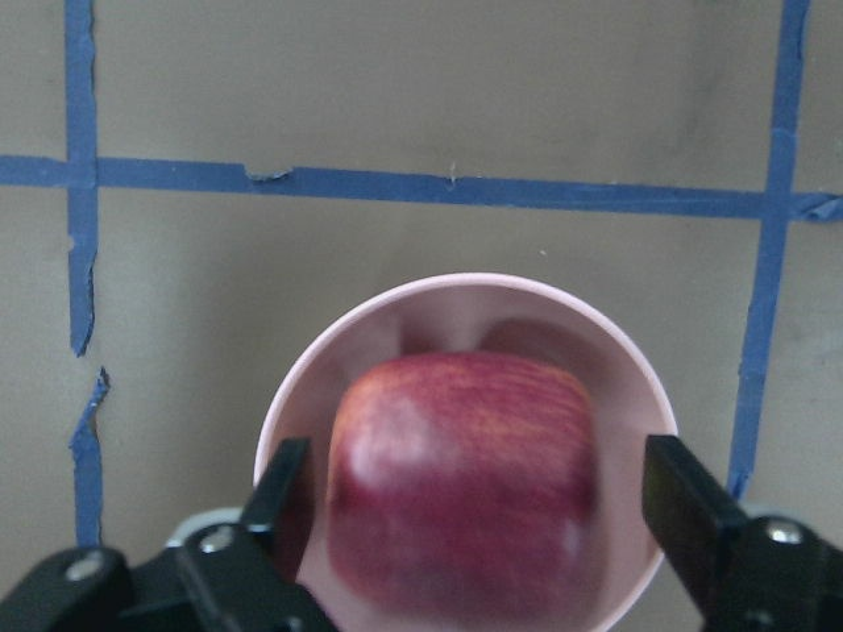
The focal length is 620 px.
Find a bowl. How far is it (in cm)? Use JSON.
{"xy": [466, 310], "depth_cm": 21.6}
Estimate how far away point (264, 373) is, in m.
0.217
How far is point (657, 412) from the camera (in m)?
0.184
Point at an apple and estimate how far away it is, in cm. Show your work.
Location: (461, 460)
Edge pixels: (328, 485), (594, 485)
Size in pixels = 594 − 328 = 266 px
Real size ≈ 7.6 cm
Depth = focal length × real size / size in pixels = 620 × 7.6 / 266 = 17.7 cm
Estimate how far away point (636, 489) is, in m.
0.185
